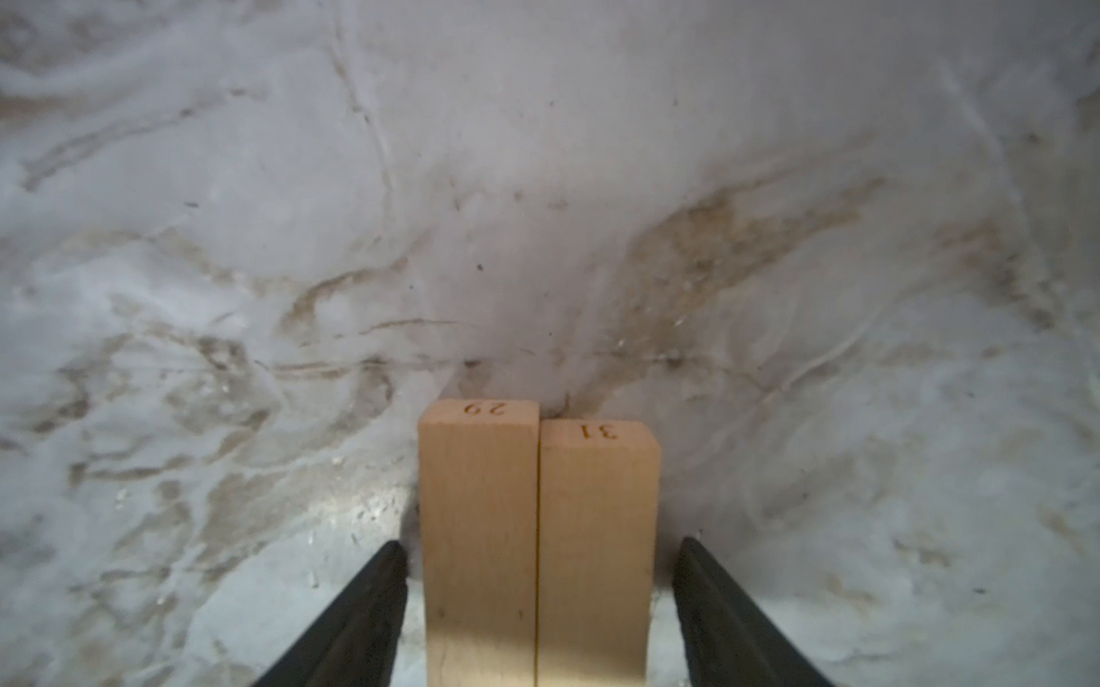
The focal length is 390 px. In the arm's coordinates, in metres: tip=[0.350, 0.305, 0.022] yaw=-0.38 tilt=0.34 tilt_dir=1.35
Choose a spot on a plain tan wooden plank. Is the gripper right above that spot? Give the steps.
Plain tan wooden plank: at (479, 437)
Going straight down, the gripper lands at: (536, 564)
Gap right in the image ≈ -0.011 m
Gap up in the image ≈ 0.035 m
Image right, in the arm's axes = (cos(yaw), sin(yaw)) = (cos(-0.38), sin(-0.38)) = (0.929, -0.371)
Image up, in the arm's axes = (-sin(yaw), cos(yaw)) = (0.371, 0.929)
Move = gap right × image right + gap up × image up = -0.011 × (0.929, -0.371) + 0.035 × (0.371, 0.929) = (0.003, 0.037) m
Goal = tip + move = (0.350, 0.305) + (0.003, 0.037) = (0.353, 0.342) m
Distance to move = √(0.003² + 0.037²) = 0.037 m
Lined up (within 0.02 m)? 0.037 ≥ 0.02, so no
